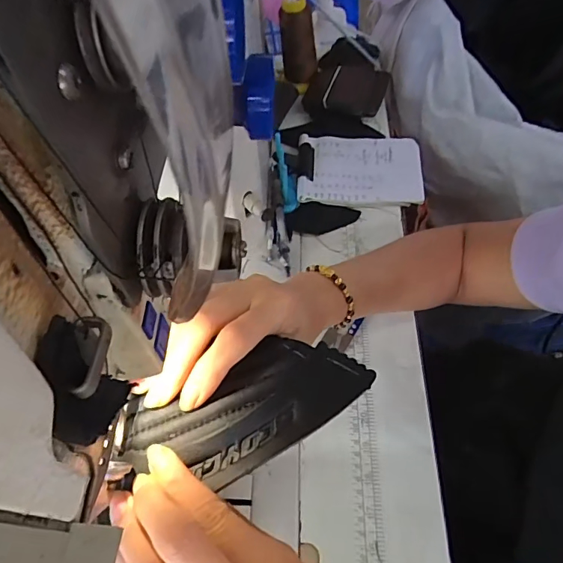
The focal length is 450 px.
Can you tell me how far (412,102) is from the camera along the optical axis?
0.59 meters

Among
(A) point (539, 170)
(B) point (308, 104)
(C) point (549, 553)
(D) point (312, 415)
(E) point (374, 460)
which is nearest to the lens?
(D) point (312, 415)

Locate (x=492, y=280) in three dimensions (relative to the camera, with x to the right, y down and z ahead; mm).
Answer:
(181, -1, 388)

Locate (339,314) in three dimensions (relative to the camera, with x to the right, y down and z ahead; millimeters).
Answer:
(43, 25, 336)

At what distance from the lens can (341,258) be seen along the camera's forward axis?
19.53 inches

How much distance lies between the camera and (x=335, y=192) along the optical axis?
0.52 m

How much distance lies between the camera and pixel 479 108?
1.743 feet

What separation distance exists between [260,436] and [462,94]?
0.49m

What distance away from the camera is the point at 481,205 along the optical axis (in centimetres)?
58.4

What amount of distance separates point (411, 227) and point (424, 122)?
15.0 cm

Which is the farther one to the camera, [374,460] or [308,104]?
[308,104]

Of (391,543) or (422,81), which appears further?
(422,81)

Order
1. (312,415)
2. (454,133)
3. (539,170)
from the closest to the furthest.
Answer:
(312,415) < (539,170) < (454,133)

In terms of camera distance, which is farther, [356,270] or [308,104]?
[308,104]

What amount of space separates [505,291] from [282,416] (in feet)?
0.85

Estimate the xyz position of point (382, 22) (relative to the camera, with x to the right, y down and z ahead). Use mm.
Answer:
(154, -398, 691)

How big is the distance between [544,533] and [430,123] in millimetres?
441

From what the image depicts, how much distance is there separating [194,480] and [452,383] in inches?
13.62

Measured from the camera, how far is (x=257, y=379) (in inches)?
9.34

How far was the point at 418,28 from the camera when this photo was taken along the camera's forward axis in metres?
0.60

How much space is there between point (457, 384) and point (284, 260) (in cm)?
22.2

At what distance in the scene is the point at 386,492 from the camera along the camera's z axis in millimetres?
370

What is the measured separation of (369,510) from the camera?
363 millimetres
